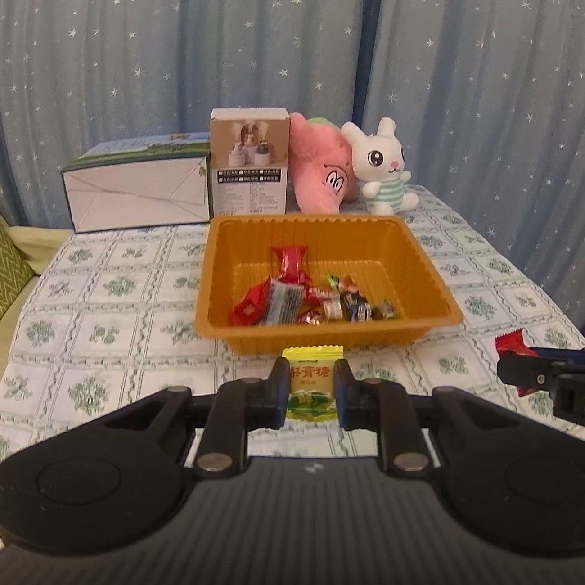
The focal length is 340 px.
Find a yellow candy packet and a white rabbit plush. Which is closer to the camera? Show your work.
Yellow candy packet: at (312, 401), depth ≈ 13.7 cm
White rabbit plush: at (379, 163), depth ≈ 55.1 cm
Comparison: 13.7 < 55.1
Answer: yellow candy packet
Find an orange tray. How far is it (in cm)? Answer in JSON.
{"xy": [379, 252], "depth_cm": 48.7}
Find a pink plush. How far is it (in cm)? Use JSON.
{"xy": [319, 151], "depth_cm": 56.4}
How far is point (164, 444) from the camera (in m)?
0.07
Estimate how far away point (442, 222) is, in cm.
63.7
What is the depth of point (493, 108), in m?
0.70
